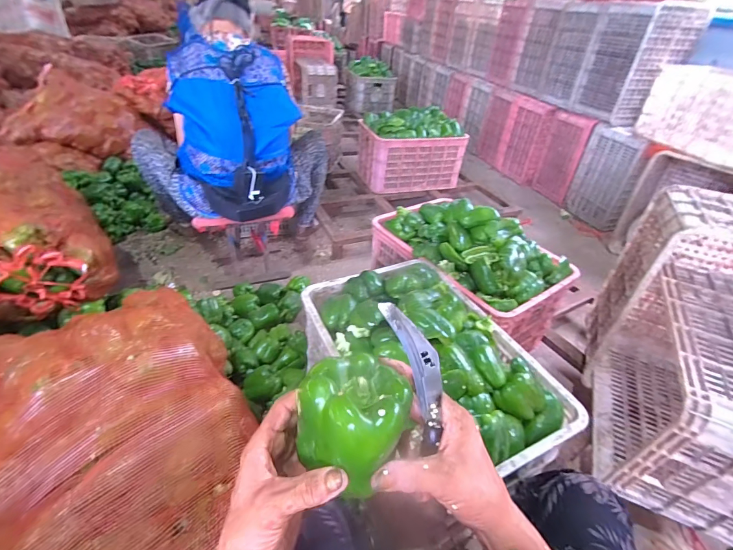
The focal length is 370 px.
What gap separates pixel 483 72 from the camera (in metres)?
2.079

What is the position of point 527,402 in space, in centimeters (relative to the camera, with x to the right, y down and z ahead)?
(26.3, 20.8, 59.8)

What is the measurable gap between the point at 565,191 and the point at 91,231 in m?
1.839

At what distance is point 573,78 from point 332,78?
152.2 centimetres

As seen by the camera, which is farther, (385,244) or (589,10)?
(589,10)

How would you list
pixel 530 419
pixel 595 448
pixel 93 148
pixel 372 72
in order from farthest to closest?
pixel 372 72, pixel 93 148, pixel 595 448, pixel 530 419

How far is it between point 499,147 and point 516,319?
1.524m

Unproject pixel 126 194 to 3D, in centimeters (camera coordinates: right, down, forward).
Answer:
(-106.1, -35.8, 161.8)

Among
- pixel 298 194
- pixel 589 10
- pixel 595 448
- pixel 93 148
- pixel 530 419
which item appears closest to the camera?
pixel 530 419

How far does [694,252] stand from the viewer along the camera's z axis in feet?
2.856

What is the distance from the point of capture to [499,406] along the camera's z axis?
600mm

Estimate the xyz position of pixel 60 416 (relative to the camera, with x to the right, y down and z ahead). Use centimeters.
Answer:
(-51.1, 23.6, 61.0)

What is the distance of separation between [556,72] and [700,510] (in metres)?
1.724

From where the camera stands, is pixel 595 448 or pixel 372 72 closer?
pixel 595 448

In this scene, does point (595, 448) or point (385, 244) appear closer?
point (595, 448)

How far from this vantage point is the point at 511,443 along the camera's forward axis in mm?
580

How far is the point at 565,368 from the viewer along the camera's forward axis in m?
1.052

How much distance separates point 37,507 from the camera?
586 millimetres

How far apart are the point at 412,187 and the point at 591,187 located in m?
0.769

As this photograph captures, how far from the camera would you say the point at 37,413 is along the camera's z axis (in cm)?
59.6

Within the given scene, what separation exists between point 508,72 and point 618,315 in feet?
5.170

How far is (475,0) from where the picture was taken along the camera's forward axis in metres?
2.076

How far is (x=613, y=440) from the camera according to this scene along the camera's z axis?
0.830m
